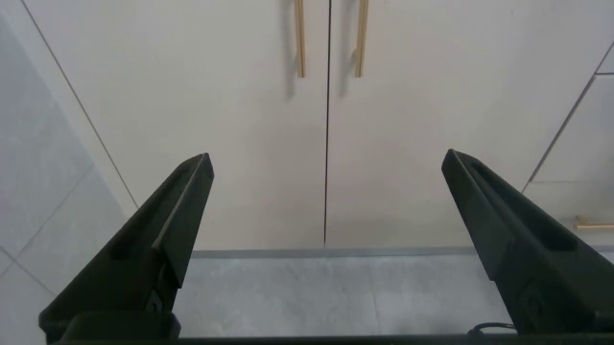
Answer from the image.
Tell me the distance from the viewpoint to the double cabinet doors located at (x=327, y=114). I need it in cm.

The double cabinet doors located at (x=327, y=114) sits about 52 centimetres away.

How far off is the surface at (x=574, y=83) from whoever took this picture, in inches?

Its depth is about 19 inches.

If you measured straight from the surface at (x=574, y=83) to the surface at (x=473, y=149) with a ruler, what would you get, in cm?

Just about 17 centimetres.

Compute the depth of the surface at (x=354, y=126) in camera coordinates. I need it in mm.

Estimated at 528 millimetres.

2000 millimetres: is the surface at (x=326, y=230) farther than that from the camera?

nope

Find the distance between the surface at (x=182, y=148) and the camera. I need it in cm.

56 centimetres or so.

